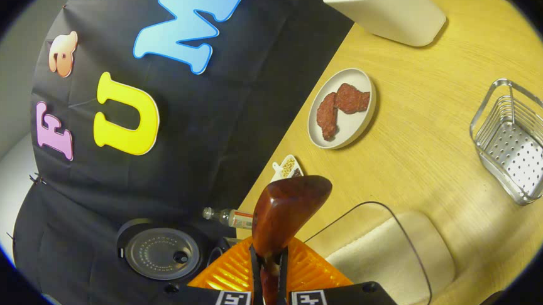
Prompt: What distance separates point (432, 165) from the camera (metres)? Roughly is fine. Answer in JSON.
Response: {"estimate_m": 0.21}

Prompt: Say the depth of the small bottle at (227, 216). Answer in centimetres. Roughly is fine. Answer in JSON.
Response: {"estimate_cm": 56}

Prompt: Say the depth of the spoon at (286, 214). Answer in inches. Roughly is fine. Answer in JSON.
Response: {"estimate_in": 3}

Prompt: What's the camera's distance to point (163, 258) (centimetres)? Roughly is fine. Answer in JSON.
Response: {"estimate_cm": 38}

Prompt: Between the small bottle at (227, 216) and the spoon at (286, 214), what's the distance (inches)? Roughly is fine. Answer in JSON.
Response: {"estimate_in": 21}

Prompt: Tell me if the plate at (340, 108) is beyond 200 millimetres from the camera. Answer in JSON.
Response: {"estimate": true}

